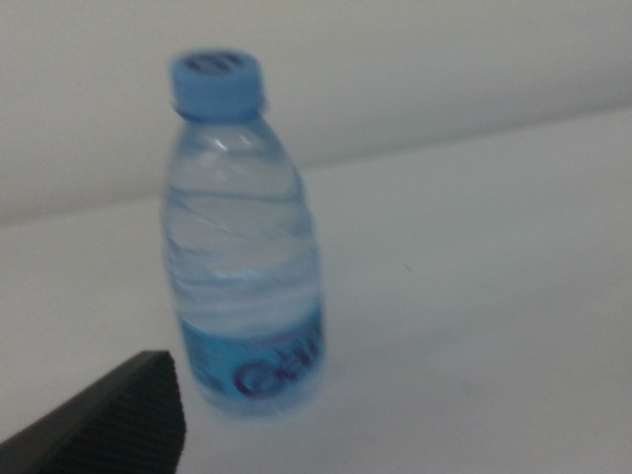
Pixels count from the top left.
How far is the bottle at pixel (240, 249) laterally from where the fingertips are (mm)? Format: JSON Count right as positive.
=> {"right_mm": -64}
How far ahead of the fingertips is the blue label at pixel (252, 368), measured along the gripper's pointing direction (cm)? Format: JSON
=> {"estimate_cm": 13.3}
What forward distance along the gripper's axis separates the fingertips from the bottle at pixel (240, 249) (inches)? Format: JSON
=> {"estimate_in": 4.8}
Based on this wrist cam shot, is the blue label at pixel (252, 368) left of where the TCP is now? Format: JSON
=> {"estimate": true}
